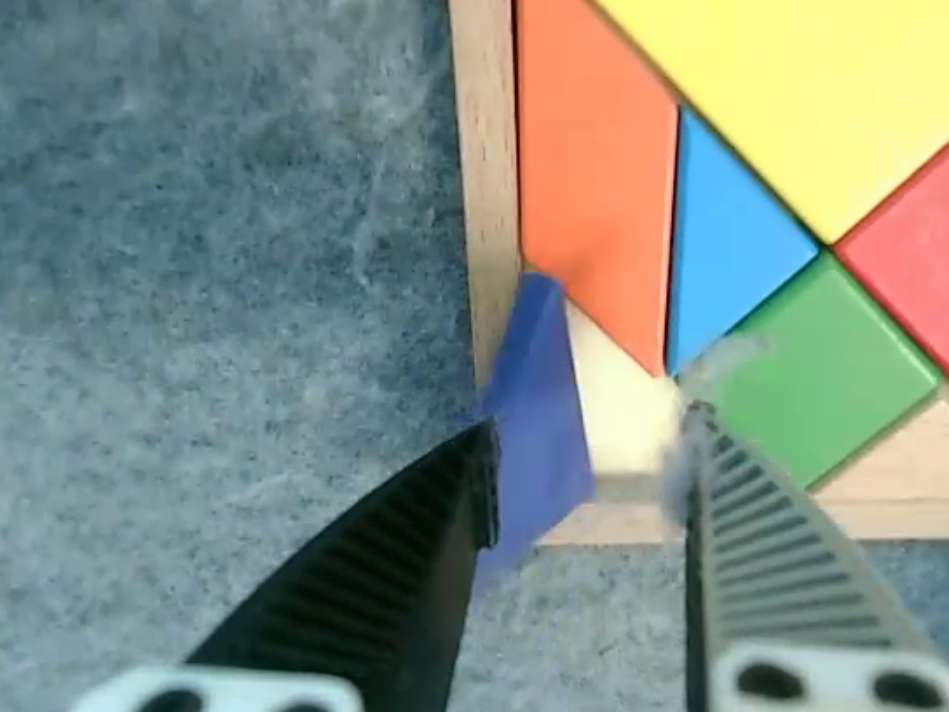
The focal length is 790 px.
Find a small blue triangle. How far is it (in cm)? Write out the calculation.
Position in the image: (738, 245)
Edges: (674, 240), (817, 248)
Size in the image = √((817 - 674)² + (248 - 240)²) = 143 px
True size ≈ 2.4 cm
Depth = focal length × true size / size in the image = 790 × 2.4 / 143 = 13.3 cm
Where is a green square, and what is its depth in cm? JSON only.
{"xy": [839, 376], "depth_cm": 14.1}
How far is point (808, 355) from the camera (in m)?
0.139
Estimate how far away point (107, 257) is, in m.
0.148
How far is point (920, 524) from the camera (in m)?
0.155
